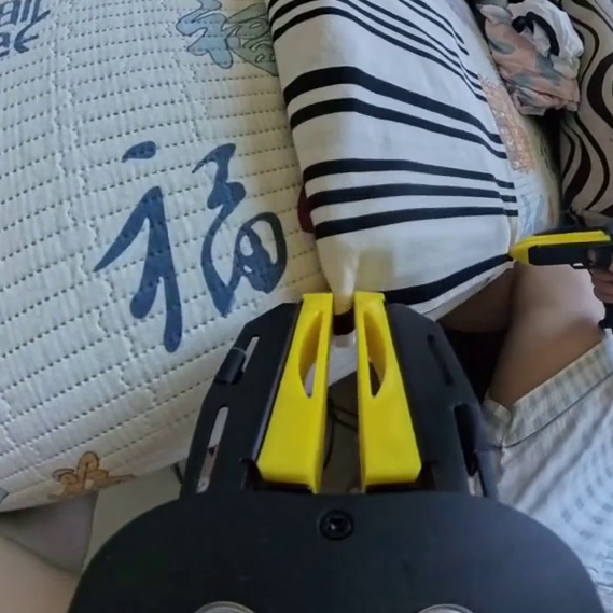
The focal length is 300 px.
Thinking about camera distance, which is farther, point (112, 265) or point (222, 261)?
point (222, 261)

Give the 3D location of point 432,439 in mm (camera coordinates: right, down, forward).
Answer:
(30, 33, 66)

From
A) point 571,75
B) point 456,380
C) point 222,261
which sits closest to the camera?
point 456,380

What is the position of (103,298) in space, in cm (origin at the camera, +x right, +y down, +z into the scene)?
(-10.0, -0.2, 13.2)

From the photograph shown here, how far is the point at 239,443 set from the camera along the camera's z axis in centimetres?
7.0

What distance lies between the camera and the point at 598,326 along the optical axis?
0.885 feet

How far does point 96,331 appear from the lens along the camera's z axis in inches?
5.10

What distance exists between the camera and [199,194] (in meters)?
0.16

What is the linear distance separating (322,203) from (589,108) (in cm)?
70.8

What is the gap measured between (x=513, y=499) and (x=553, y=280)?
316 mm

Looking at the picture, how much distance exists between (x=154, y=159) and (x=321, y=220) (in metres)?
0.10

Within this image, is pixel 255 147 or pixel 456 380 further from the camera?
pixel 255 147

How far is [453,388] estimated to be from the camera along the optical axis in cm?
7.6

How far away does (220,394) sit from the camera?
0.270 feet

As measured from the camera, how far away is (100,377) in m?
0.13

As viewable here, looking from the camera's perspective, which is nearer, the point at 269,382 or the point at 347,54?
the point at 269,382

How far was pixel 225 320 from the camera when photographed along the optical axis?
162 millimetres

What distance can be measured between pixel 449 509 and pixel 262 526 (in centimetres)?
3.6

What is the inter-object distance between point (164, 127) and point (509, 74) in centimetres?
65.6

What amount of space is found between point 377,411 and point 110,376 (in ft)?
0.42

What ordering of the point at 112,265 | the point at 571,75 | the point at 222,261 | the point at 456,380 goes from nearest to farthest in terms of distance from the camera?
the point at 456,380, the point at 112,265, the point at 222,261, the point at 571,75

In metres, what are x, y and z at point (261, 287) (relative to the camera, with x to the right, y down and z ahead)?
(-0.026, -0.011, 0.172)

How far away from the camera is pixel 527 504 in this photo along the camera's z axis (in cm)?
17.8
